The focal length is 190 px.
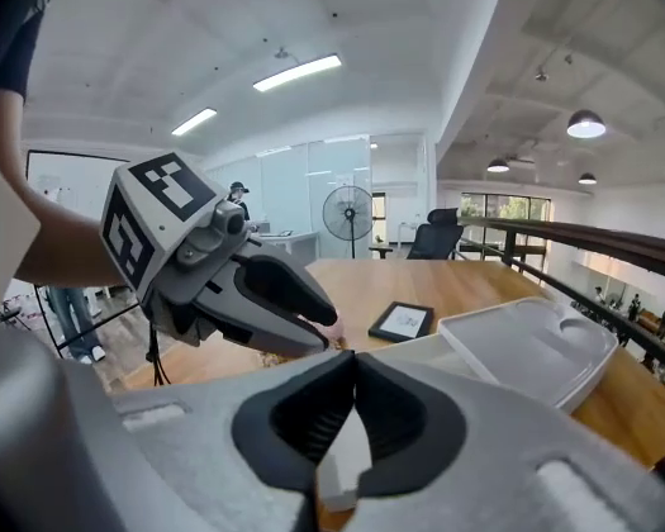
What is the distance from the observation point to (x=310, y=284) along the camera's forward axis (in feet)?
0.611

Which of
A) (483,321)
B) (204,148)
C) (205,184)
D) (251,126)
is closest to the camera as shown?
(205,184)

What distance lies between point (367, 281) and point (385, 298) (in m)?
0.157

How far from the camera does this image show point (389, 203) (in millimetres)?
4886

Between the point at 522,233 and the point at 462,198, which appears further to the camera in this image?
the point at 462,198

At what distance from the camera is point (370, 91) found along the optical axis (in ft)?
8.186

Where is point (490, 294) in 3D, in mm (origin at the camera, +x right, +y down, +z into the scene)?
(492, 96, 481)

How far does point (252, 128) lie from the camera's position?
3.487 meters

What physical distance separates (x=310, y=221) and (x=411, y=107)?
2.680m

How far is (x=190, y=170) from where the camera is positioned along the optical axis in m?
0.134

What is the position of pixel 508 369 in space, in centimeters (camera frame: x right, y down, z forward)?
(20.1, 12.5, 15.4)

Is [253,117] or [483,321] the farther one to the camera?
[253,117]

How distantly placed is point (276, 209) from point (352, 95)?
8.468 ft

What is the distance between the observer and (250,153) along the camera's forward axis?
12.059 feet

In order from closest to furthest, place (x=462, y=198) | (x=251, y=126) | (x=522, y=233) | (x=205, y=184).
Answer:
1. (x=205, y=184)
2. (x=522, y=233)
3. (x=251, y=126)
4. (x=462, y=198)

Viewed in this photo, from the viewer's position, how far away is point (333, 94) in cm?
269.0

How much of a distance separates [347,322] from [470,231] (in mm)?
6737

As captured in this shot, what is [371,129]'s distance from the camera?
2748mm

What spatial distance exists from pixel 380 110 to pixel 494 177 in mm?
4207

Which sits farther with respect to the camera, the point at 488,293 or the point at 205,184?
the point at 488,293

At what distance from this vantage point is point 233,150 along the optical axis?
3801 millimetres

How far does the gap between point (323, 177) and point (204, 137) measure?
11.662ft

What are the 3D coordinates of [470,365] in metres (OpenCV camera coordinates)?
(0.165, 0.124, 0.184)
